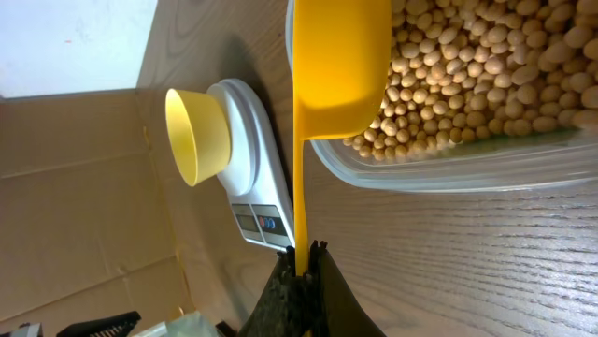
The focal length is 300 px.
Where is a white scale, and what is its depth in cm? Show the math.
Position in the image: (252, 177)
Edges: (225, 79), (269, 247)
Size in the image = √((269 − 225)² + (247 − 79)²) = 174 px
Actual size ≈ 21.6 cm
Depth = focal length × actual size ÷ size in the image = 300 × 21.6 ÷ 174 = 37.2 cm
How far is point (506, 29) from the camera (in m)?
0.118
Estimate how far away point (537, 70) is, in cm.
10.8
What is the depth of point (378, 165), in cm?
14.9
